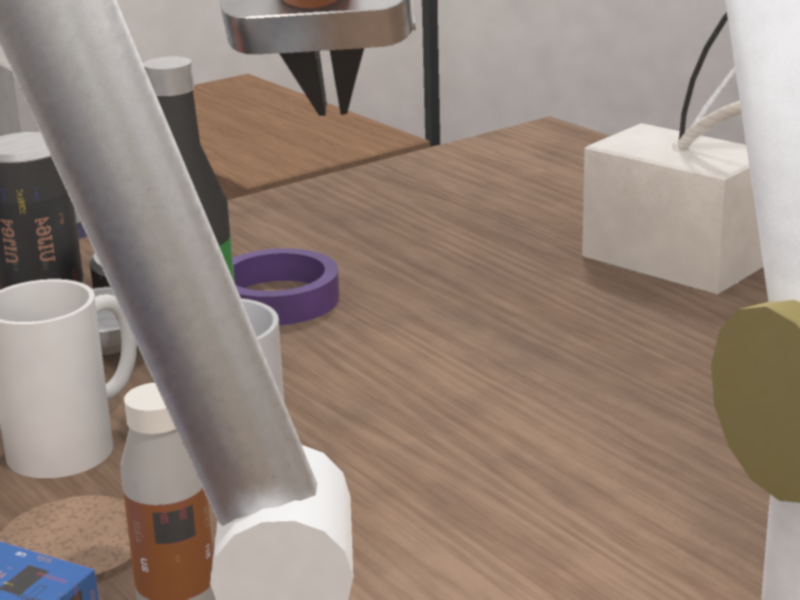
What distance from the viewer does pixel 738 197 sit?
1097 mm

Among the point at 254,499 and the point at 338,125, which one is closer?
the point at 254,499

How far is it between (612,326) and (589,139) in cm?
45.3

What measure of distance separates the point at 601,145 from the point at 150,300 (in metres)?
0.671

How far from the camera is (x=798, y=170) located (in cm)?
52.0

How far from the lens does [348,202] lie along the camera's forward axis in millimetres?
1331

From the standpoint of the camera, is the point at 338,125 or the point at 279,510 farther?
the point at 338,125

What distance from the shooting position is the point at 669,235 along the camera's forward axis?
1.125m

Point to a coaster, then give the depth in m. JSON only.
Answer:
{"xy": [76, 532], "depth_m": 0.829}

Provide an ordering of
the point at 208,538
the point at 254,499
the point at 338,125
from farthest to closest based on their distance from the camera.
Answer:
the point at 338,125, the point at 208,538, the point at 254,499

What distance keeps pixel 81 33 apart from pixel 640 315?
658 mm

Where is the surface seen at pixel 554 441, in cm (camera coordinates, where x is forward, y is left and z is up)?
(91.6, -9.7, -8.9)

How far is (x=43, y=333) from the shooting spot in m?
0.855

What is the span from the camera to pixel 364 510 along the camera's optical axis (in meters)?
0.848

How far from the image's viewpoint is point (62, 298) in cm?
91.3

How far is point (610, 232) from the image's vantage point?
45.79 inches

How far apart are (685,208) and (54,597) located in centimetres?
58.6

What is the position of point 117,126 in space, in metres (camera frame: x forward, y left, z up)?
(0.518, 0.101, 0.062)
